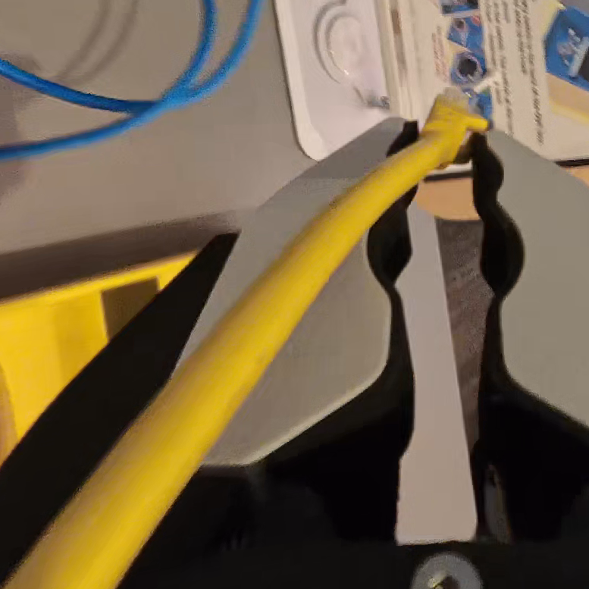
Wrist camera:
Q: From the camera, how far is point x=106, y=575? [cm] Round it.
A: about 6 cm
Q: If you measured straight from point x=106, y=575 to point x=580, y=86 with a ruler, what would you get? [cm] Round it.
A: about 46 cm
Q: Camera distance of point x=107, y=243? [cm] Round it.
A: about 49 cm
